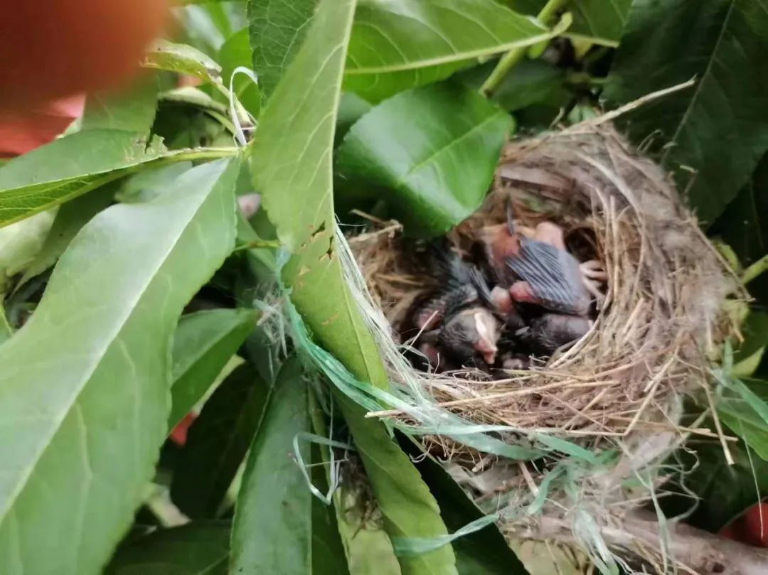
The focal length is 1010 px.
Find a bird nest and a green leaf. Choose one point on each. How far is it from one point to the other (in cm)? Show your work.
Bird nest: at (582, 374), depth ≈ 27.0 cm
Green leaf: at (276, 487), depth ≈ 23.9 cm
Gap across the image ≈ 8.2 cm
Depth gap = 27.0 - 23.9 = 3.1 cm
Straight-line distance = √(gap across the image² + depth gap²) = √(8.2² + 3.1²) = 8.8 cm
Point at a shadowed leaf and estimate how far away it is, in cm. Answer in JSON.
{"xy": [427, 154], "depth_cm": 26.5}
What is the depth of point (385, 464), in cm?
22.3
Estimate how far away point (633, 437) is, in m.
0.26
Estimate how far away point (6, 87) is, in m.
0.25
